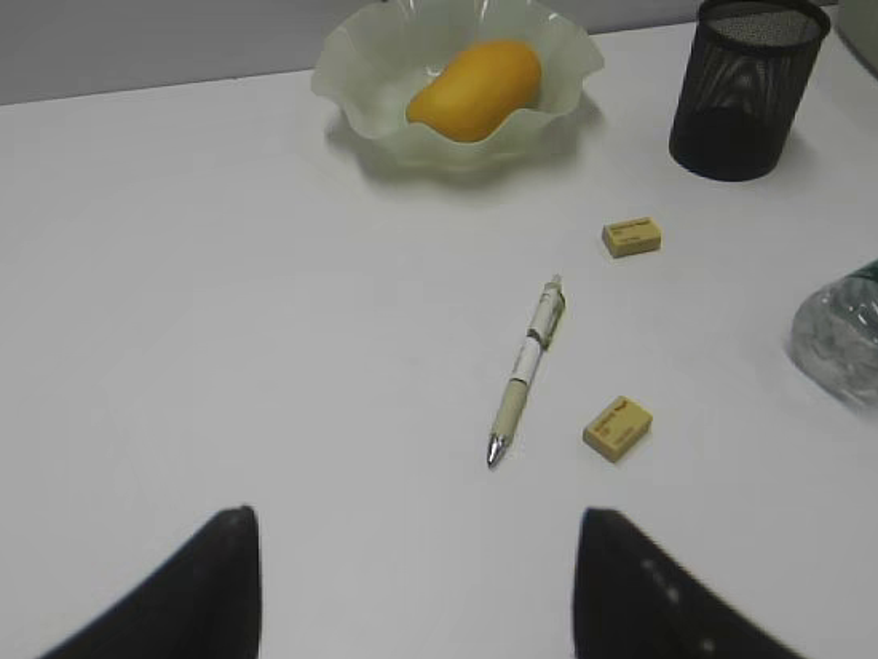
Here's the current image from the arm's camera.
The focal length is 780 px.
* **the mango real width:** 57 mm
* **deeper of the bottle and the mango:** the mango
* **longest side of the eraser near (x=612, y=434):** 32 mm
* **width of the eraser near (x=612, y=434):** 21 mm
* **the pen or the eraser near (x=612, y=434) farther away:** the pen
